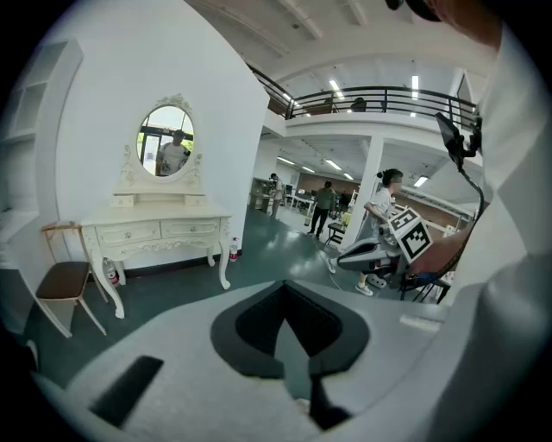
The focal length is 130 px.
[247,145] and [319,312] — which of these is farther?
[247,145]

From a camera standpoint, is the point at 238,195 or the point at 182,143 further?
the point at 238,195

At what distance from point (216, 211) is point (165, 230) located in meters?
0.404

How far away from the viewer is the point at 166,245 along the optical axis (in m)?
0.688

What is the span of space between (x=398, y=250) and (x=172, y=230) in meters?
1.062

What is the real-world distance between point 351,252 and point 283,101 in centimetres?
487.6

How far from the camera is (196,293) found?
0.940 meters

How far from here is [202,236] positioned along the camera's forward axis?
84.3cm

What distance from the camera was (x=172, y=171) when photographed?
0.904m

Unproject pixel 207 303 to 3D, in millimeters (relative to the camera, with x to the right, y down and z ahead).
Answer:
(-44, 52, 67)

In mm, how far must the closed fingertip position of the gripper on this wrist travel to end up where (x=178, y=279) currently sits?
1419

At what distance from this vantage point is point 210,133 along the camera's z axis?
1047 millimetres

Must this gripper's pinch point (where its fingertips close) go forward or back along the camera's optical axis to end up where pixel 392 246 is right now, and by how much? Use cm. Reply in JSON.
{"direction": "forward", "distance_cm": 9.3}

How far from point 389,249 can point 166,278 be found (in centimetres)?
156.8

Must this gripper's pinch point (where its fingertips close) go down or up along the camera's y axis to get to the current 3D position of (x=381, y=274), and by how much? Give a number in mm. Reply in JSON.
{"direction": "down", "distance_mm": 61}

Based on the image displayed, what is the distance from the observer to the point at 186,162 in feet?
3.213

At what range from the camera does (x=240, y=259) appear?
5.170ft

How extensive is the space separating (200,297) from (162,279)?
43.8 cm

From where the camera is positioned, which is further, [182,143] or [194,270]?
[194,270]

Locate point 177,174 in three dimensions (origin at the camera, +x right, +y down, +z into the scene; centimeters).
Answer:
(-89.8, -40.1, 94.9)

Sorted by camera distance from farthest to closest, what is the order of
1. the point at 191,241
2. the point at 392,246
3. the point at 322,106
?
the point at 322,106, the point at 191,241, the point at 392,246

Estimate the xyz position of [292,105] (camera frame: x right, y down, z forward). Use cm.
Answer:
(45.0, -363.9, 334.6)

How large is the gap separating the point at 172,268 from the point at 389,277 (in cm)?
161.5

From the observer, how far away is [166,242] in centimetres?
68.5

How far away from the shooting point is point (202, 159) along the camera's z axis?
42.92 inches

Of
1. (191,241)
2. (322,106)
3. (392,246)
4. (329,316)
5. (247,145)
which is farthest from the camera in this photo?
(322,106)

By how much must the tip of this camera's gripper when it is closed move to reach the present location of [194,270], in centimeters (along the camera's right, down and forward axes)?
(-89.3, 48.1, 107.1)
